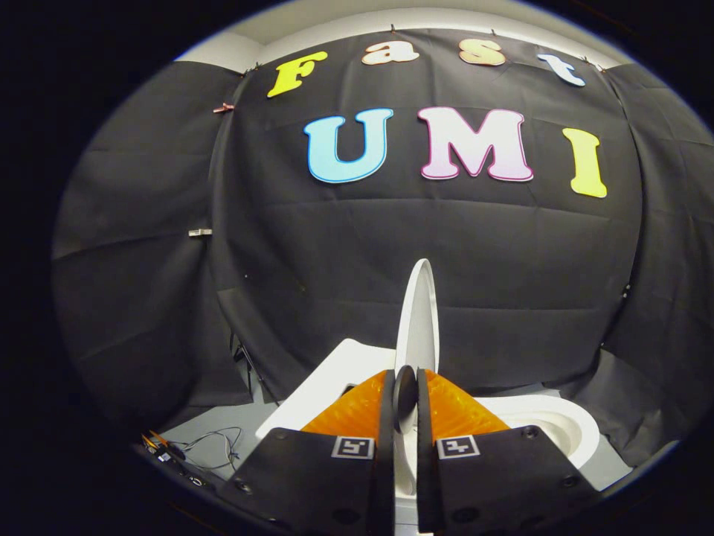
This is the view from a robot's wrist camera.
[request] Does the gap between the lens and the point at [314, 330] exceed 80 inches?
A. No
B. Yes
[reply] A. No
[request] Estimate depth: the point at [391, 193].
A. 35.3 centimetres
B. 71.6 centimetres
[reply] B. 71.6 centimetres
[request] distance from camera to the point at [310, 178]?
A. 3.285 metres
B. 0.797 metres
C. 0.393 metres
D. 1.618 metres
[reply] B. 0.797 metres
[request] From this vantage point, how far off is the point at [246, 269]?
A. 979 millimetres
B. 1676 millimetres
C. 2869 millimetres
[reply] A. 979 millimetres
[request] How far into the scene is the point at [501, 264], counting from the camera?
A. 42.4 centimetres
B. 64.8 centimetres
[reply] B. 64.8 centimetres
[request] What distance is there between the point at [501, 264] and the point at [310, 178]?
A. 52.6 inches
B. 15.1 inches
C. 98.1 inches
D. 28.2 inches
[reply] D. 28.2 inches
